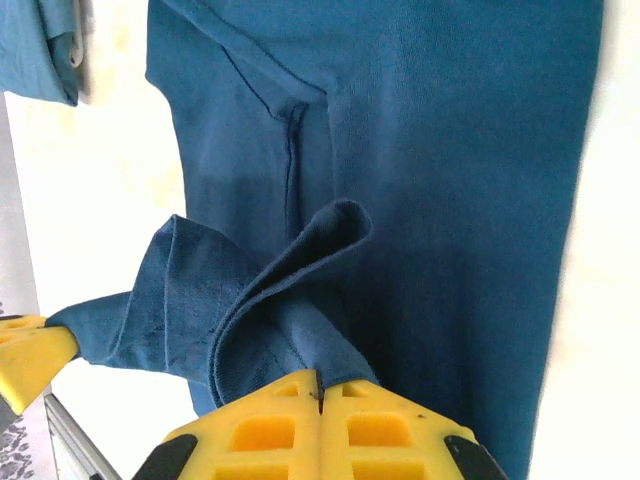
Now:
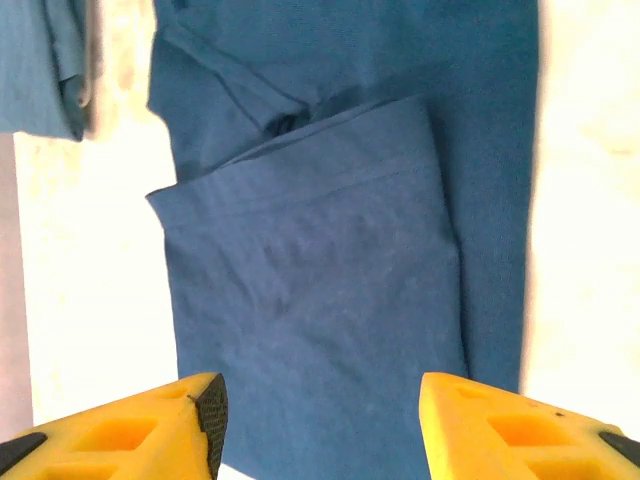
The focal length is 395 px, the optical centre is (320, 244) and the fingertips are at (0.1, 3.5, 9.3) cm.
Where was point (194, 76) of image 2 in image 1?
[197, 47]
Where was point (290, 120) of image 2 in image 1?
[304, 107]
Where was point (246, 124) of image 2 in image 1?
[256, 105]
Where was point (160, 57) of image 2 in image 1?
[158, 21]
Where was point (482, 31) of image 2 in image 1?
[537, 28]
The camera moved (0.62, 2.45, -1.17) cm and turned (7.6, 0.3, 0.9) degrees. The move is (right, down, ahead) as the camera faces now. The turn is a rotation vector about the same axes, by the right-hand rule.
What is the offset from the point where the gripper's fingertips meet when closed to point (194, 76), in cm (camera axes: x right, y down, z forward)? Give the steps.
Match in image 1: (197, 47)
Lens distortion: small
With the camera's turn undone = (197, 47) rotated by (-7.6, -0.3, -0.9) degrees = (199, 110)
Disparity in y = 110 - 76 = 34 px
Pixels from centre = 110 - 244 = -134 px
Depth = (focal length * move down - pixels from centre * move ahead) / disparity = (395 * 2.45 - (-134) * (-1.17)) / 34 = (967.75 - 156.78) / 34 = 810.97 / 34 = 23.9 cm
Right of the camera ≈ -7.7 cm
Down from the camera ≈ -10.3 cm
From the fingertips = (right, down, depth) - fingertips = (-7.7, -10.3, 23.9) - (0.1, 3.5, 9.3) = (-7.8, -13.8, 14.6) cm
Is that point where the fingertips would close? no
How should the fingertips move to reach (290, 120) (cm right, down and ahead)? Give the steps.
Match in image 1: (304, 107)
Lens distortion: small
With the camera's turn undone = (304, 107) rotated by (-7.6, -0.3, -0.9) degrees = (301, 164)
Disparity in y = 164 - 120 = 44 px
Pixels from centre = 164 - 244 = -80 px
Depth = (focal length * move down - pixels from centre * move ahead) / disparity = (395 * 2.45 - (-80) * (-1.17)) / 44 = (967.75 - 93.6) / 44 = 874.15 / 44 = 19.9 cm
Right of the camera = (x - centre x) * depth / focal length = (290 - 320) * 19.9 / 395 = -1.5 cm
Down from the camera = (y - centre y) * depth / focal length = (120 - 244) * 19.9 / 395 = -6.2 cm
From the fingertips = (right, down, depth) - fingertips = (-1.5, -6.2, 19.9) - (0.1, 3.5, 9.3) = (-1.6, -9.7, 10.6) cm
Is that point where the fingertips would close? no
